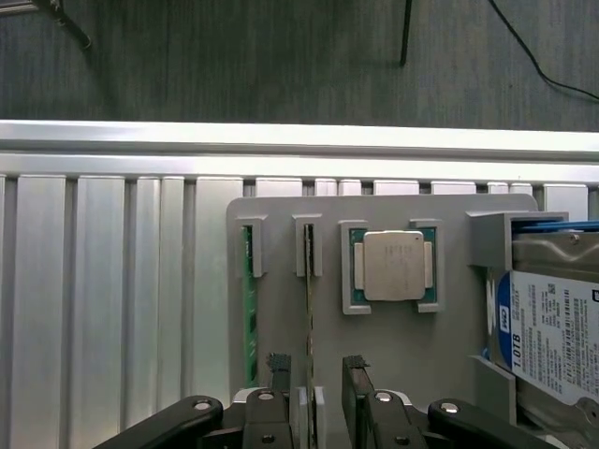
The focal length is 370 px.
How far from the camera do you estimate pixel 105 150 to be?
0.828ft

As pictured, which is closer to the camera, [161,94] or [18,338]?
[18,338]

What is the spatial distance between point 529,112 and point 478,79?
0.191 metres

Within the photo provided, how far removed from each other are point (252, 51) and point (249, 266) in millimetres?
1039

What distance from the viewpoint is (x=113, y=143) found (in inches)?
9.75

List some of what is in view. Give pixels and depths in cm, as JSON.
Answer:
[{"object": "processor", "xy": [388, 267], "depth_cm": 22.8}, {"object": "hard drive", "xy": [552, 327], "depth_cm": 17.8}, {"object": "grey holder", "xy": [282, 213], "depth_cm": 24.2}, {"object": "ram", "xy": [309, 299], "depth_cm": 22.4}]

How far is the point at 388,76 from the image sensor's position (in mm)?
1115

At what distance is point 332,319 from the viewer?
0.238m

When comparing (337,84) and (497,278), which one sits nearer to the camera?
(497,278)

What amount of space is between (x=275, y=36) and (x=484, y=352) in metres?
1.100

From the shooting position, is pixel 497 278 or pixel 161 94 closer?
pixel 497 278

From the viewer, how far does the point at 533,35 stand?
3.765 ft

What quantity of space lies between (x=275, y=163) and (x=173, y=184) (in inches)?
2.75

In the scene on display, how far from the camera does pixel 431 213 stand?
0.245m

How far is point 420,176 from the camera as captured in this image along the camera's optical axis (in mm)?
252

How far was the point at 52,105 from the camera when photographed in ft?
3.483

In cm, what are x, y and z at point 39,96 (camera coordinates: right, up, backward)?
(-75.5, 38.5, -106.2)

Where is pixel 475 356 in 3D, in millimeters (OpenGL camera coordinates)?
(117, -84, -241)
